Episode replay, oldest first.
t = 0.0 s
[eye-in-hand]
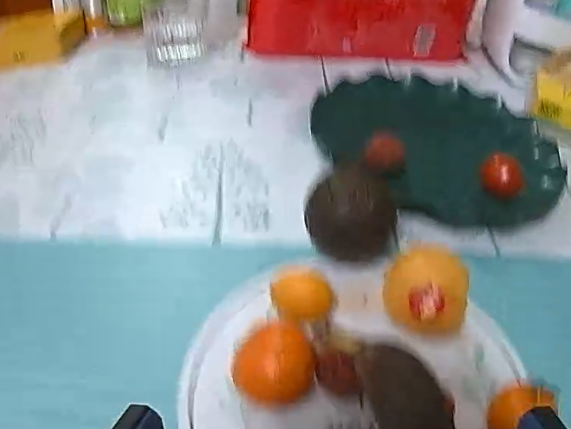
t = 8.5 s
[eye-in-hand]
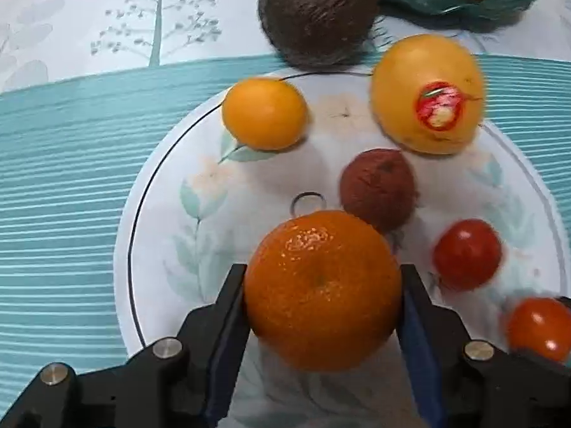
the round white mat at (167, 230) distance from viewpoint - 149 millimetres
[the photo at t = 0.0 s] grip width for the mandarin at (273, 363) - 43 millimetres
